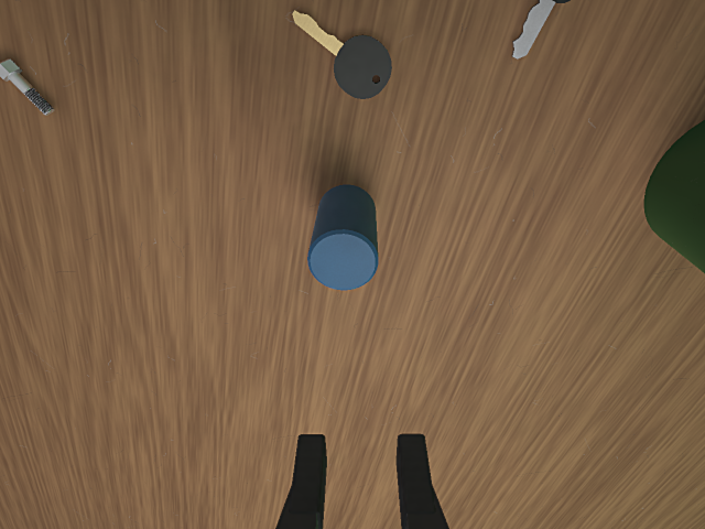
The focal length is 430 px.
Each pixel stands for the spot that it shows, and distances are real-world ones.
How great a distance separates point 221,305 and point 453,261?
157 millimetres

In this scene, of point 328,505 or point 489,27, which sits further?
point 328,505

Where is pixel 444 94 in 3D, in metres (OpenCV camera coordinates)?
(0.047, -0.087, 0.218)

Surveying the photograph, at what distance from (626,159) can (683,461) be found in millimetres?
297

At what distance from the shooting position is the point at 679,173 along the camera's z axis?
218 millimetres

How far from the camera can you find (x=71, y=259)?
10.85 inches

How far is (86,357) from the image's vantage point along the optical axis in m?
0.32

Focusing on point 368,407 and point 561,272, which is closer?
point 561,272

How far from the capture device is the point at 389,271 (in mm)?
274

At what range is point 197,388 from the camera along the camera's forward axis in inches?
13.23

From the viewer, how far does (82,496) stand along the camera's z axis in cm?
42.1

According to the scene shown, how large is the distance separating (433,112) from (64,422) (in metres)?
0.38

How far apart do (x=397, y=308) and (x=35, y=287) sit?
24.4cm

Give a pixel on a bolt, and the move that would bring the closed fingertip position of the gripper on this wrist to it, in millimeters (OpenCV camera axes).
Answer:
(23, 85), offset (-167, -141, 94)

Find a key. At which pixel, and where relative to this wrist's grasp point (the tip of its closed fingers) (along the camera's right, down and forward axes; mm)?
(353, 58), offset (-2, -151, 88)

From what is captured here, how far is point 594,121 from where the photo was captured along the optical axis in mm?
223

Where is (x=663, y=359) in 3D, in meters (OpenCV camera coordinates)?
(0.224, 0.069, 0.308)

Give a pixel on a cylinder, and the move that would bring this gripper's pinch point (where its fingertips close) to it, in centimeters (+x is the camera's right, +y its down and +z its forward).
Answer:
(344,239), offset (-0.6, -6.3, 7.7)

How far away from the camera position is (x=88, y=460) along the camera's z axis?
38.9 cm

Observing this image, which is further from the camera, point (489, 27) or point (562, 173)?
point (562, 173)
